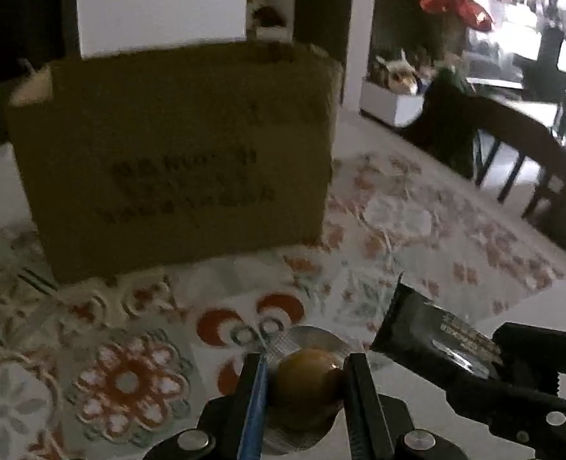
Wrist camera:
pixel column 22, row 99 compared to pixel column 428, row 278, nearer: pixel column 22, row 99
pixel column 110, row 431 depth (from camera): 0.188 metres
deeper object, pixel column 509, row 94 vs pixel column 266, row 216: pixel column 509, row 94
